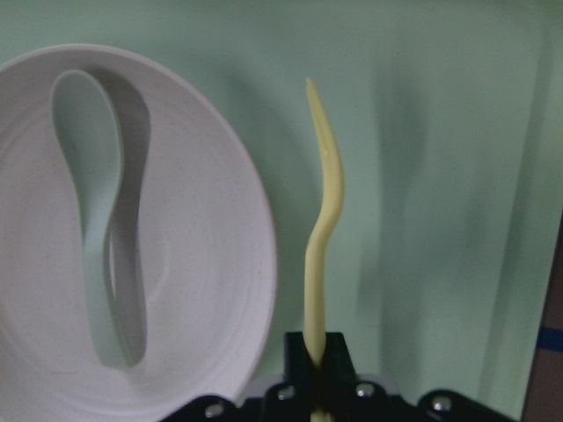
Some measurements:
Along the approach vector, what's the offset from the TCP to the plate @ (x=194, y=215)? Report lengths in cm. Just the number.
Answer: 4.7
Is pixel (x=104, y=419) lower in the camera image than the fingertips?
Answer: yes
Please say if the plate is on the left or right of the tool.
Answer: left
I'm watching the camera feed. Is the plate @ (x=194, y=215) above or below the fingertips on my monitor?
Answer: above
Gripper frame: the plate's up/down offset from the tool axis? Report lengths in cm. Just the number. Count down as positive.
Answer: -5.1
